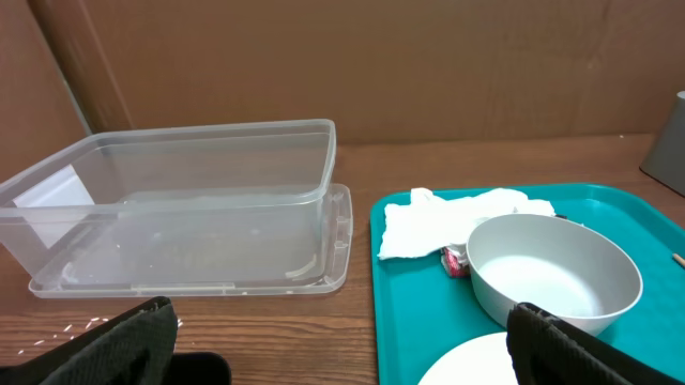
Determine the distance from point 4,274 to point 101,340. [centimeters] My estimate is 45.7 cm.
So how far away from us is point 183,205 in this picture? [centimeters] 28.0 cm from the camera.
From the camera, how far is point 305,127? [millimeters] Around 407 mm.
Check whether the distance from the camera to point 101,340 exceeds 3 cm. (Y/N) Y
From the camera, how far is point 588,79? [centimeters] Roughly 53.9 cm.
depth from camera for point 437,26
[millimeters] Its depth is about 514 mm.
